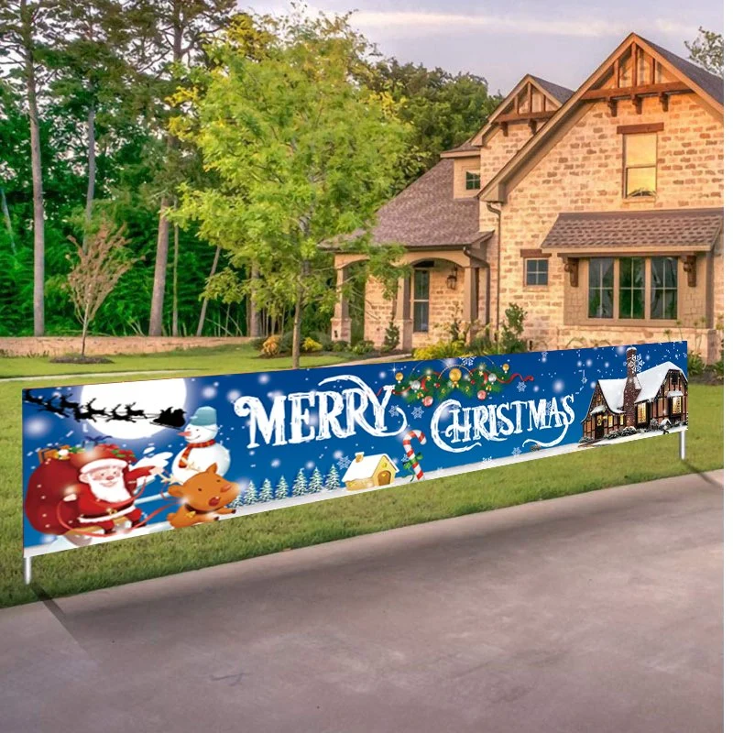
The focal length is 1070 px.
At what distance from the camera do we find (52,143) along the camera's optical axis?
131ft

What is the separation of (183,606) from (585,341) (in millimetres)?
20645

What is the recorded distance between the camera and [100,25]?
40500 mm

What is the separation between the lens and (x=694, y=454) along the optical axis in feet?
44.3

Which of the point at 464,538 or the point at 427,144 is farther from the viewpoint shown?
the point at 427,144

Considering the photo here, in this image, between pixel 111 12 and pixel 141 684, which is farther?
pixel 111 12

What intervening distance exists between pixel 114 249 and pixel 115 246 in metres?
5.20

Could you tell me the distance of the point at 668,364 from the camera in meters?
13.0

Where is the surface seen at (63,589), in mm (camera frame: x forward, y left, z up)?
(7270, 2060, -1518)

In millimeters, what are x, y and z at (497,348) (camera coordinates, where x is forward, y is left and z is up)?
(27516, -3385, 460)

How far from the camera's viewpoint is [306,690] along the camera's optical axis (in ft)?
17.9

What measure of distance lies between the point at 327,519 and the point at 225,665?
409 centimetres

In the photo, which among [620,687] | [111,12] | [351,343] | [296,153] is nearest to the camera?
[620,687]

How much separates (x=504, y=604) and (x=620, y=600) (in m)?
0.79

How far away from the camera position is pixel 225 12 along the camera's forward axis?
3912 centimetres

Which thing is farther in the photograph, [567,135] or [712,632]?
[567,135]

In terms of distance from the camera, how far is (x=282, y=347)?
31984 millimetres

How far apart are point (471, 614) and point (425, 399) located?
340 cm

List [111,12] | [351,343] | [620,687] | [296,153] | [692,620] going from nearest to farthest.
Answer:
[620,687], [692,620], [296,153], [351,343], [111,12]

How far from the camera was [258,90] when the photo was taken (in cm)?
2552

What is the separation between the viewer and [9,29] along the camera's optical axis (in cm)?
3797

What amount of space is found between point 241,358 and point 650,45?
47.2ft

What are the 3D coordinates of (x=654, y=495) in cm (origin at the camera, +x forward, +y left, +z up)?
(1073, -289, -129)
